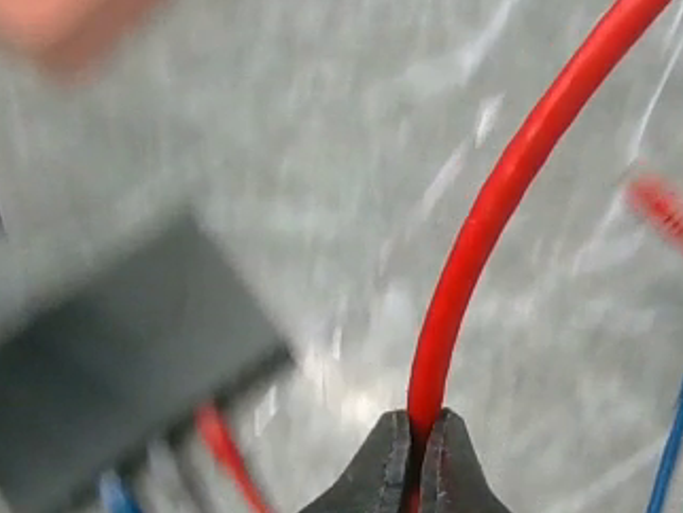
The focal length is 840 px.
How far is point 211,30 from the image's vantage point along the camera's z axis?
0.559 m

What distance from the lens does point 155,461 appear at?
44.8 cm

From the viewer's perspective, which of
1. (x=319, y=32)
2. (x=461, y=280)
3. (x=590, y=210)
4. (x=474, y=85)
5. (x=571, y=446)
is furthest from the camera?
(x=319, y=32)

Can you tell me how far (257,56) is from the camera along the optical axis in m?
0.545

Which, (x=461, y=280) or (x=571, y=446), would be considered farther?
(x=571, y=446)

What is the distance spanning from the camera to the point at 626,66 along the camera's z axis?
0.497m

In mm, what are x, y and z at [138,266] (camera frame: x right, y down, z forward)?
(-108, 6, 468)

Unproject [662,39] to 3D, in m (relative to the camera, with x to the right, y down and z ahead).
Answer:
(0.196, -0.133, 0.501)

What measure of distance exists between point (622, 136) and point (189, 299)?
0.858ft

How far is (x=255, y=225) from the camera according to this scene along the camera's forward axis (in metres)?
0.496

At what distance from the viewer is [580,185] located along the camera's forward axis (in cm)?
47.1

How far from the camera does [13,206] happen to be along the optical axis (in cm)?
52.9

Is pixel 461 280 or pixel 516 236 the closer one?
pixel 461 280

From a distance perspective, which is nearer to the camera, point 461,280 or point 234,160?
point 461,280

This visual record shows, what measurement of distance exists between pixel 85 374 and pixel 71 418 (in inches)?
0.94

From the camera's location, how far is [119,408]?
0.437m

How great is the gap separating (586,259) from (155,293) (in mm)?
234

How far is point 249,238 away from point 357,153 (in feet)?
0.265

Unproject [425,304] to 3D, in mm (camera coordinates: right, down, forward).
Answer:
(46, 26, 458)

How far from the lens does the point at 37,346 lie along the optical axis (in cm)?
45.9

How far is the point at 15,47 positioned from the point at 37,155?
0.228ft

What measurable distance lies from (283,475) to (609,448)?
0.555 ft

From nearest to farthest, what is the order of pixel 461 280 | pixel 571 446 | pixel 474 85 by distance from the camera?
1. pixel 461 280
2. pixel 571 446
3. pixel 474 85
